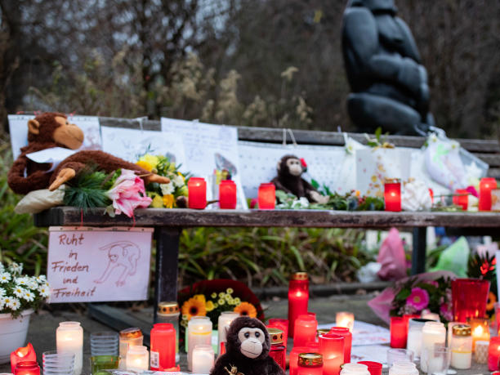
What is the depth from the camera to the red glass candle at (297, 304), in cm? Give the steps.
Edges: (292, 274), (292, 337)
Real size parallel to the image plane ~ 36.5 cm
Size in pixels = 337 - 274 = 63 px
Focal length ~ 620 px
Depth = focal length * real size / size in pixels = 620 * 36.5 / 63 = 359.2 cm
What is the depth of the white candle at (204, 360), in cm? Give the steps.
Edges: (203, 345), (203, 374)
Real size parallel to the image plane ~ 12.2 cm
Size in pixels = 374 - 345 = 29 px
Depth = focal length * real size / size in pixels = 620 * 12.2 / 29 = 260.8 cm
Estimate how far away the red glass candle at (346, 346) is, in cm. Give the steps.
Edges: (333, 327), (350, 362)
Real size parallel to the image plane ~ 17.8 cm
Size in pixels = sqrt((350 - 333)**2 + (362 - 327)**2) = 39 px
Depth = focal length * real size / size in pixels = 620 * 17.8 / 39 = 283.0 cm
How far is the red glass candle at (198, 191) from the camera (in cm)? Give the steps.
Edges: (197, 176), (197, 209)
Real size parallel to the image plane ~ 17.3 cm
Size in pixels = 209 - 176 = 33 px
Depth = focal length * real size / size in pixels = 620 * 17.3 / 33 = 325.0 cm
